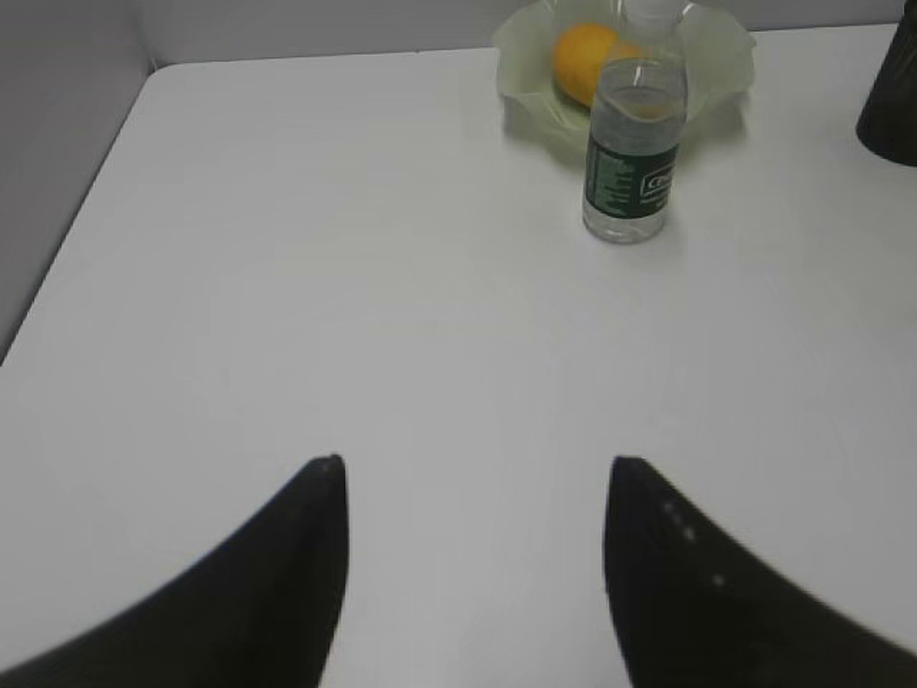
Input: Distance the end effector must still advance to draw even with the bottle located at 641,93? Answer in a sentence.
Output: Depth-wise, along the approach, the bottle located at 641,93 lies in front of the fingers by 0.343 metres.
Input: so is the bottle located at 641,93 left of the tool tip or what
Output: No
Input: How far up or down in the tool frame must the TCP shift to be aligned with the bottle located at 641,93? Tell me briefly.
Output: You'd move 0.047 metres up.
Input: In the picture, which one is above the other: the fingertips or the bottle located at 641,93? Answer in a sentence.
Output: The bottle located at 641,93 appears above the fingertips in the picture.
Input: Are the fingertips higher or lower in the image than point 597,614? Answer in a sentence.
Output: In the image, the fingertips appear higher than point 597,614.
